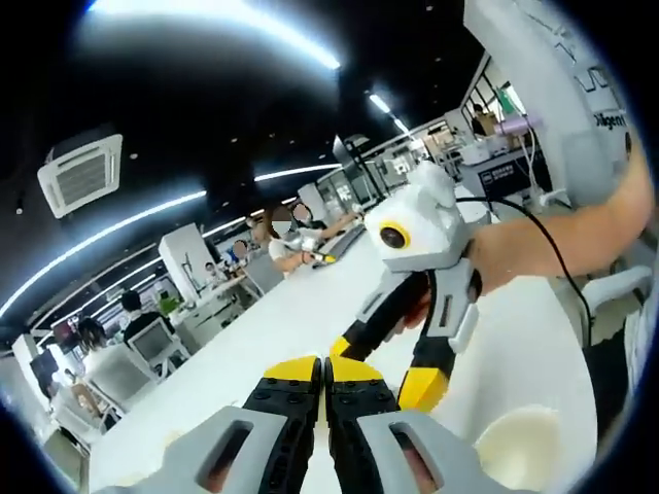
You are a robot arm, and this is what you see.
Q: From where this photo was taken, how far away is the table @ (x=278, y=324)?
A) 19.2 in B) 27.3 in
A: B) 27.3 in
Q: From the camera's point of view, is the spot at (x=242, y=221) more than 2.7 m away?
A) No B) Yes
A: B) Yes
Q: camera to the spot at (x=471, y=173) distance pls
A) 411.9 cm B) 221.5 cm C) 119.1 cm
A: B) 221.5 cm
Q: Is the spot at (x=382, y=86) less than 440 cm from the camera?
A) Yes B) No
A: A) Yes
